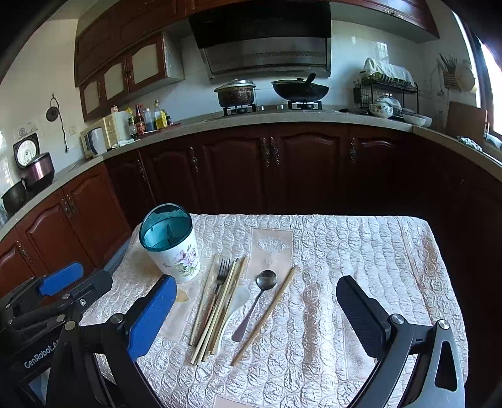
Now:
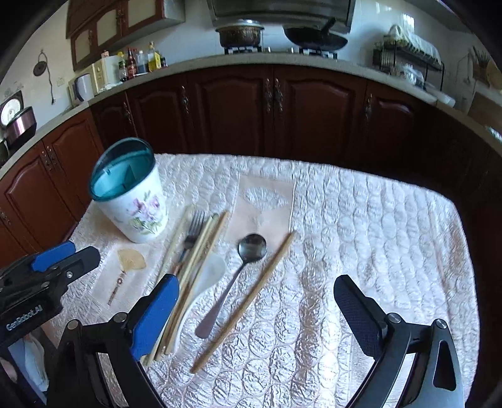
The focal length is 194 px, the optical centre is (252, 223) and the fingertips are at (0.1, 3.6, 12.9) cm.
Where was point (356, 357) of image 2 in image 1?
[348, 344]
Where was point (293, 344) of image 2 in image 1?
[300, 338]
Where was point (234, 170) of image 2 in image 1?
[248, 226]
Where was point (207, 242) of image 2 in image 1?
[234, 279]
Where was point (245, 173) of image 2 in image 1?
[256, 227]
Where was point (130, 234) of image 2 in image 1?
[174, 276]
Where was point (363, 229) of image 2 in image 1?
[346, 258]
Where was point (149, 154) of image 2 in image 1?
[186, 217]
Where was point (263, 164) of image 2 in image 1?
[268, 219]
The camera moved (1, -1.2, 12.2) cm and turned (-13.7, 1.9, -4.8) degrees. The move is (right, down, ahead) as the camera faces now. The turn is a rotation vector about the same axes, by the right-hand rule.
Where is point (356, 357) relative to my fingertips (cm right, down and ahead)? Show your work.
Same point in image 1: (348, 344)
Lens distortion: significant, but it mostly cancels in the depth
Without the rotation = (348, 344) rotated by (13.7, -1.9, 4.8) degrees = (323, 292)
Shift in y = 292 - 357 = -65 px
Pixels from centre = 292 - 223 = 69 px
Depth = (focal length * move down - pixels from centre * move ahead) / shift = (194 * (-1.2) - 69 * 12.2) / (-65) = (-232.8 - 841.8) / (-65) = -1074.6 / (-65) = 16.5 cm
Right of the camera ~ 12.3 cm
Down from the camera ~ 16.0 cm
Offset = (right, down, depth) - fingertips = (12.3, 16.0, 16.5) - (0.1, 3.6, 12.9) = (12.2, 12.4, 3.6) cm
Between the fingers? no
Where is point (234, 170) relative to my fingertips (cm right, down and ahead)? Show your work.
Same point in image 1: (248, 226)
Lens distortion: small
Without the rotation = (248, 226) rotated by (13.7, -1.9, 4.8) degrees = (243, 178)
Shift in x = 243 - 234 = 9 px, too small to triangulate
Depth ~ 33.6 cm
Right of the camera = (x - centre x) * depth / focal length = (234 - 252) * 33.6 / 194 = -3.1 cm
Down from the camera = (y - centre y) * depth / focal length = (170 - 223) * 33.6 / 194 = -9.2 cm
Offset = (right, down, depth) - fingertips = (-3.1, -9.2, 33.6) - (0.1, 3.6, 12.9) = (-3.2, -12.8, 20.7) cm
Between the fingers? no
